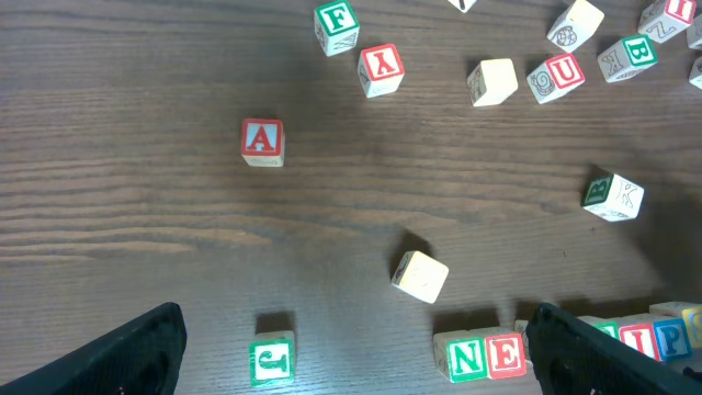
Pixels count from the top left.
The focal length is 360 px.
the surface at (121, 172) camera distance = 29 centimeters
dist the surface at (496, 353) to the surface at (448, 106) = 21 centimeters
measured distance the surface at (516, 370) to the surface at (121, 172) = 35 centimeters
distant one of the surface at (448, 106), the surface at (496, 353) = the surface at (448, 106)
